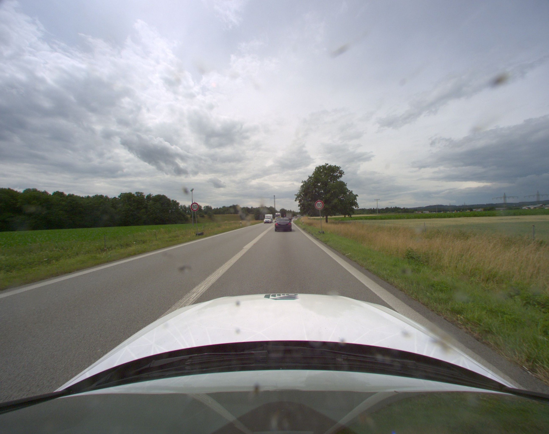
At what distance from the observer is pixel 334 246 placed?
32.6 ft

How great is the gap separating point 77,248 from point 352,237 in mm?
20237

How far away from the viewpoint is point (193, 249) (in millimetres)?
10038

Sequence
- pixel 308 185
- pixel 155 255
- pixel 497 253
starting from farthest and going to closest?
pixel 308 185 → pixel 155 255 → pixel 497 253

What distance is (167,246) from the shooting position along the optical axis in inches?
445

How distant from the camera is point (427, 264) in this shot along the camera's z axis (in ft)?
22.7

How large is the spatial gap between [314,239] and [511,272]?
364 inches

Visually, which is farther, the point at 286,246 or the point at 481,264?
the point at 286,246

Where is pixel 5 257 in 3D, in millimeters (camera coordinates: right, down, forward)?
(-13315, 2024, 10015)

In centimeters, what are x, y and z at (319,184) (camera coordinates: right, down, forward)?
(740, -547, 3697)

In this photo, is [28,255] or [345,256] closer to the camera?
[345,256]

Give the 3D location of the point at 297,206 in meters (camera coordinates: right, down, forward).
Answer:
(4.22, -2.04, 44.23)

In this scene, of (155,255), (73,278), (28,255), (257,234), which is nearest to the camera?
(73,278)

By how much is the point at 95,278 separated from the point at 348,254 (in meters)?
7.92

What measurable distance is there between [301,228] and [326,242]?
1552cm

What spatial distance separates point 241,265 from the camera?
6.56 m

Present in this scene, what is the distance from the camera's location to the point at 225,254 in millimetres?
8619

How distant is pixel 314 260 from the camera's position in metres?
7.07

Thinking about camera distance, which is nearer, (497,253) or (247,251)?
(497,253)

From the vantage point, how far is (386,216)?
56743 mm

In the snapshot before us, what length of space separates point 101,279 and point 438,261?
9883mm

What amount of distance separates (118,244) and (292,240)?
12.7 meters

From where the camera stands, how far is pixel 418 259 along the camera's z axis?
7350mm
